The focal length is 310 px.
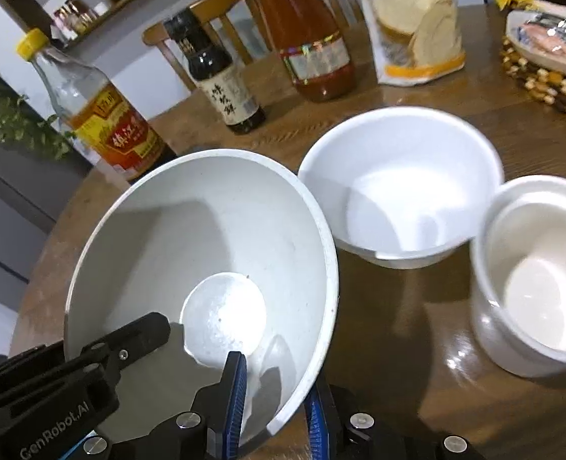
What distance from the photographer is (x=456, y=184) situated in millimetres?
179

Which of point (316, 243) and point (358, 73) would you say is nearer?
point (316, 243)

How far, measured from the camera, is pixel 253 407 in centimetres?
11.7

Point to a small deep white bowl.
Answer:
(553, 279)

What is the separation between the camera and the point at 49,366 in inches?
4.86

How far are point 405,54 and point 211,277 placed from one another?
0.27 metres

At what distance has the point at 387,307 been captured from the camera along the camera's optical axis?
0.554ft

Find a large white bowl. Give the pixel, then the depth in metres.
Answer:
(199,249), 0.176 metres

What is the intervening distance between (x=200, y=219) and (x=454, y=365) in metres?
0.16

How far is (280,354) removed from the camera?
5.27 inches

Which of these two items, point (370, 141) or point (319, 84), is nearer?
point (370, 141)

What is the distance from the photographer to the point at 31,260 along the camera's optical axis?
103.2 centimetres

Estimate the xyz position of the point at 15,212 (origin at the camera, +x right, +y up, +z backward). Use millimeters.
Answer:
(-980, 117, -843)

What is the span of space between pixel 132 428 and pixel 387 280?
16.1cm

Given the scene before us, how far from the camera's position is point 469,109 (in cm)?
23.8

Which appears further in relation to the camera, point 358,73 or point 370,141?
point 358,73

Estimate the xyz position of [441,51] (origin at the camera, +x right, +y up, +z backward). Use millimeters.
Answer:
(158, 187, -248)

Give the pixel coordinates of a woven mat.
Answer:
(563,87)

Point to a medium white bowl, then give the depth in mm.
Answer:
(401, 188), 207 mm

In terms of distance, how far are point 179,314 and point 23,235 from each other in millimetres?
1227

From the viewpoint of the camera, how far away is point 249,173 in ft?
0.48
